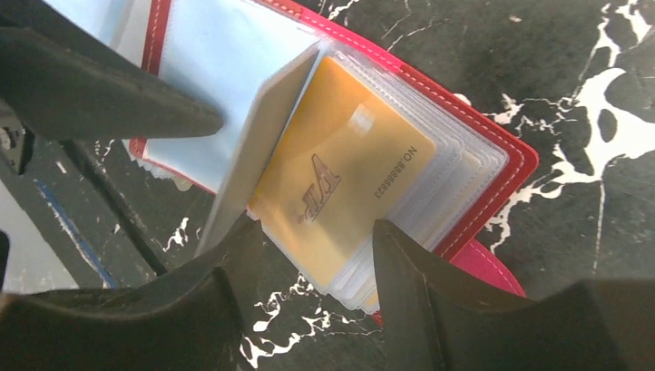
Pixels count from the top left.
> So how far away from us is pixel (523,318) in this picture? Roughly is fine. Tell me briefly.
4 cm.
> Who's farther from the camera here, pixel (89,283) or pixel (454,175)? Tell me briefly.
Pixel (89,283), by depth.
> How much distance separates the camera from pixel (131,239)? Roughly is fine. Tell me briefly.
Close to 30 cm.
